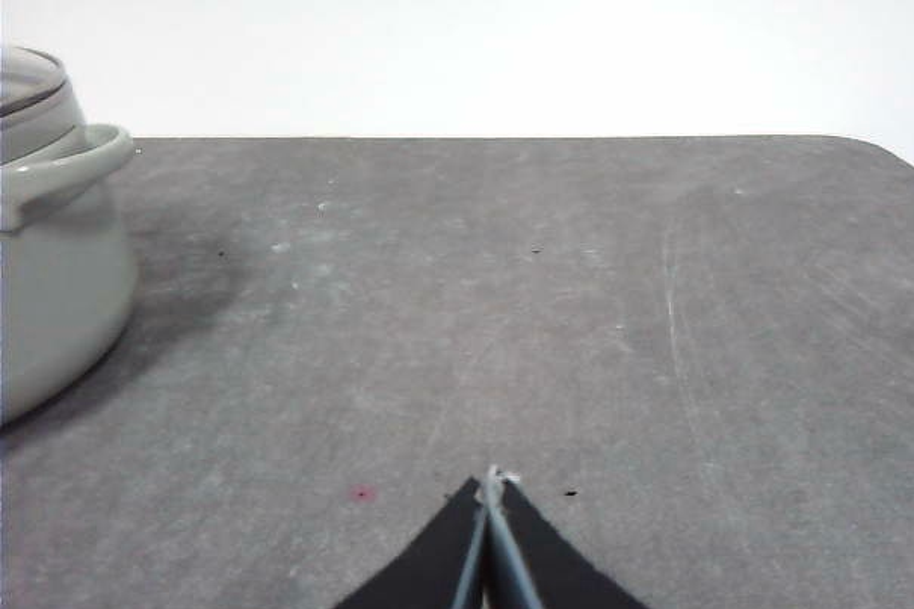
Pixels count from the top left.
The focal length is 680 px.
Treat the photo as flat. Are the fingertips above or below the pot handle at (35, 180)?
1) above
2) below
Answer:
2
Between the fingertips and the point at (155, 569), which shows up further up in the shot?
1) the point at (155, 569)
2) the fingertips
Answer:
2
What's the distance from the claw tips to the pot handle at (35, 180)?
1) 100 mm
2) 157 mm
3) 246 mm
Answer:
3
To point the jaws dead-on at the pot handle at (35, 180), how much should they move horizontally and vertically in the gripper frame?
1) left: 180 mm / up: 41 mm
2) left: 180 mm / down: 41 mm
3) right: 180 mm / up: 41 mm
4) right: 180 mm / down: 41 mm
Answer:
1
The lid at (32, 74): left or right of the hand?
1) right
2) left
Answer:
2
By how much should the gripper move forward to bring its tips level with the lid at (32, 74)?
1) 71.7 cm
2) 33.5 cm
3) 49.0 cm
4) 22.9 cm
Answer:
4
